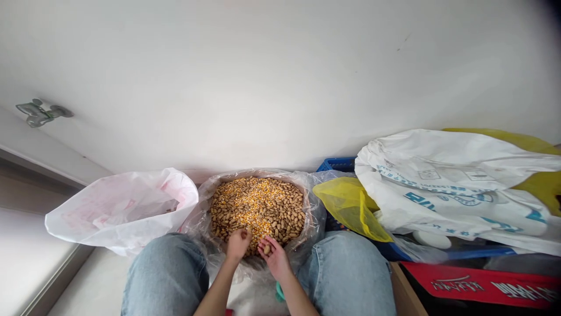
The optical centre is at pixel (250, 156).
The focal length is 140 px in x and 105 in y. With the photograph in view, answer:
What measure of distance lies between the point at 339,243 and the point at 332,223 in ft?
1.128

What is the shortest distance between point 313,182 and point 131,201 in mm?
851

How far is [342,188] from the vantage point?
493 millimetres

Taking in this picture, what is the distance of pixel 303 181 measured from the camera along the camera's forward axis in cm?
60.7

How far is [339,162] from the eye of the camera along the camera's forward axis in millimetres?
668

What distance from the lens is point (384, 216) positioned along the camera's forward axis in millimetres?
408

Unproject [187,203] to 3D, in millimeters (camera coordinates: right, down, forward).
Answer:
(-247, 244, 543)

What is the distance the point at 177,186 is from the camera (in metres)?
0.612

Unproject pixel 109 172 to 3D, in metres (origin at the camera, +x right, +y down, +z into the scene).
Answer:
(-0.710, 0.108, 0.698)

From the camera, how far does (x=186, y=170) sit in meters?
0.757

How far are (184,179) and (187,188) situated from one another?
2.14 inches

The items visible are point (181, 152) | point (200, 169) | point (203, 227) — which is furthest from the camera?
point (200, 169)

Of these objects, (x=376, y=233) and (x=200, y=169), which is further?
(x=200, y=169)

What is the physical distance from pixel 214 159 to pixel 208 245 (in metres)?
0.452

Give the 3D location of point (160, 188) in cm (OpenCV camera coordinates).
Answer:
(-43.4, 20.1, 66.8)

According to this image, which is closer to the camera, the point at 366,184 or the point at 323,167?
the point at 366,184

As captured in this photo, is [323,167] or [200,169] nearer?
[323,167]

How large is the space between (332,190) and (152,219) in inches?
24.17

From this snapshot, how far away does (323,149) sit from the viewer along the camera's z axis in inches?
25.79

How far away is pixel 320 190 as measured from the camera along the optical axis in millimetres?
542

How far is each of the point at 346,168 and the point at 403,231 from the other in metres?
0.369

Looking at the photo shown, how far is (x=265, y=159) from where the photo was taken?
0.703 metres

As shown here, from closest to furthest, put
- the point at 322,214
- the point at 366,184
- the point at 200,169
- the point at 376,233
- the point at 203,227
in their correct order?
the point at 376,233
the point at 366,184
the point at 203,227
the point at 322,214
the point at 200,169
